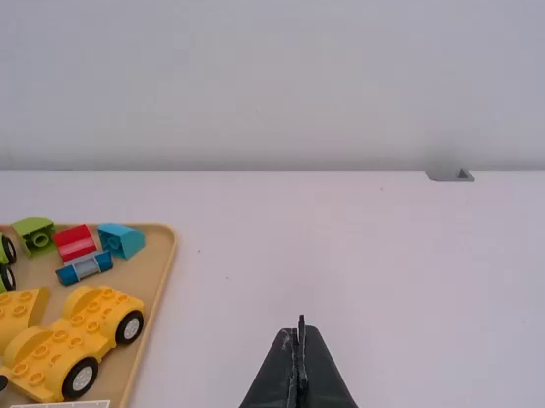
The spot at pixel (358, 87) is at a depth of 0.531 m.
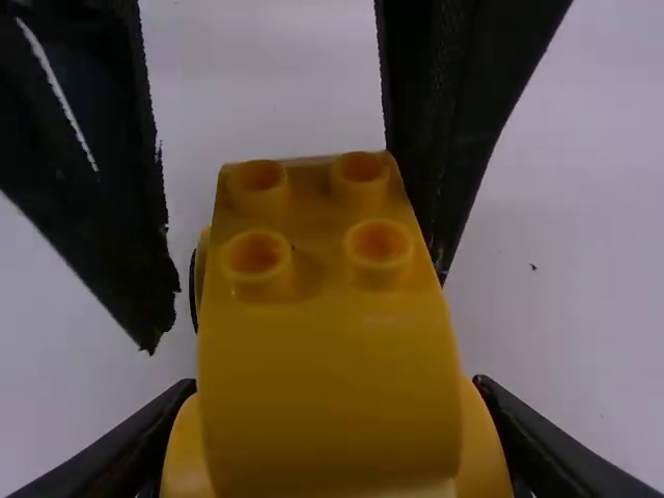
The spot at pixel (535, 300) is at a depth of 0.125 m.
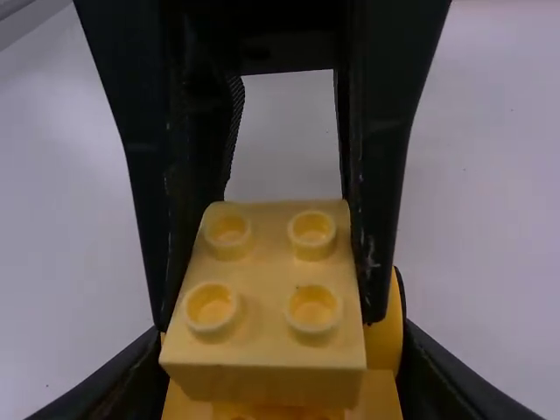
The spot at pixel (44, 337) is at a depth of 0.107 m.
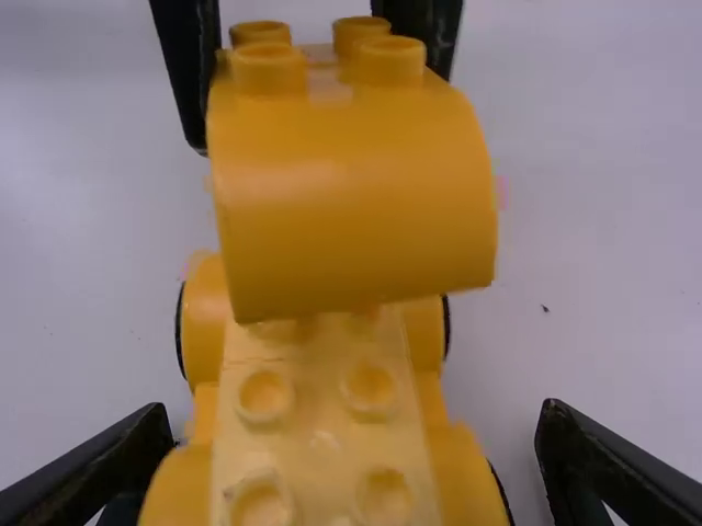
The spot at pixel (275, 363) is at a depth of 0.062 m.
